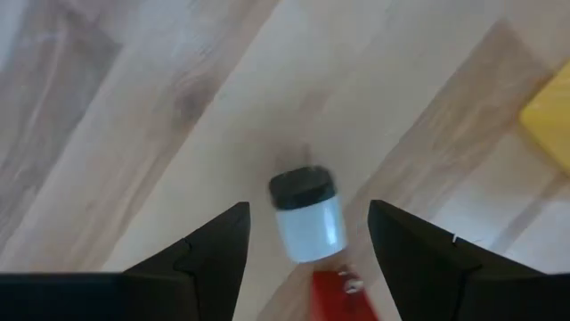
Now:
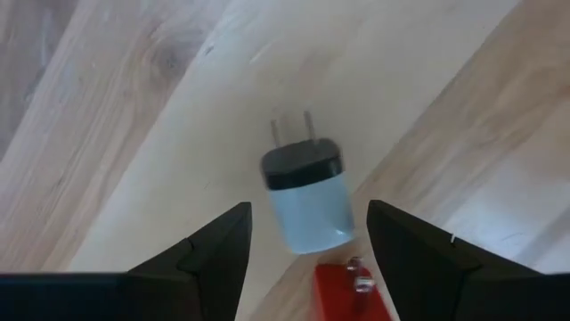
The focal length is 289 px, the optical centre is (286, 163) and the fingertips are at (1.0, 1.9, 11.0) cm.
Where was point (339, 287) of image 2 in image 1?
[332, 290]
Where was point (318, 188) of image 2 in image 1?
[315, 208]
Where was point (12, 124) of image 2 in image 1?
[54, 155]
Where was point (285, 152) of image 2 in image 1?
[288, 177]
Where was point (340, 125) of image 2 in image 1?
[333, 155]
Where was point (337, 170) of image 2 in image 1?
[331, 192]
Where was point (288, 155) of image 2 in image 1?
[291, 180]
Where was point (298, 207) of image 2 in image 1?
[299, 223]
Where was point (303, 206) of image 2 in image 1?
[303, 223]
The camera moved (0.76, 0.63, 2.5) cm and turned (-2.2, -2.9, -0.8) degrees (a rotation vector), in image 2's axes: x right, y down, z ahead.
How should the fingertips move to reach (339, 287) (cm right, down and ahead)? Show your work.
Same point in image 1: (332, 290)
Lens distortion: small
Without the rotation = (332, 290) rotated by (2.2, 2.9, 0.8) degrees = (345, 279)
Disparity in y = 279 − 287 = -8 px, too small to triangulate
Estimated depth ≈ 13.0 cm
Right of the camera = (x − centre x) × depth ÷ focal length = (339 − 286) × 13.0 ÷ 289 = 2.4 cm
Down from the camera = (y − centre y) × depth ÷ focal length = (287 − 163) × 13.0 ÷ 289 = 5.6 cm
Offset = (right, down, depth) − fingertips = (2.4, 5.6, 13.0) − (1.0, 1.9, 11.0) = (1.4, 3.7, 2.0) cm
Between the fingers? no
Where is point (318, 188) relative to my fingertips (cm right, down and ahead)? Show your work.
Same point in image 1: (315, 208)
Lens distortion: small
Without the rotation = (315, 208) rotated by (2.2, 2.9, 0.8) degrees = (329, 197)
Disparity in x = 329 − 318 = 11 px
Pixels from centre = 329 − 286 = 43 px
Depth = (focal length × move right − pixels from centre × move ahead) ÷ disparity = (289 × 0.76 − 43 × 2.5) ÷ 11 = (219.64 − 107.5) ÷ 11 = 112.14 ÷ 11 = 10.2 cm
Right of the camera = (x − centre x) × depth ÷ focal length = (318 − 286) × 10.2 ÷ 289 = 1.1 cm
Down from the camera = (y − centre y) × depth ÷ focal length = (188 − 163) × 10.2 ÷ 289 = 0.9 cm
Offset = (right, down, depth) − fingertips = (1.1, 0.9, 10.2) − (1.0, 1.9, 11.0) = (0.1, -1.0, -0.8) cm
Between the fingers? maybe
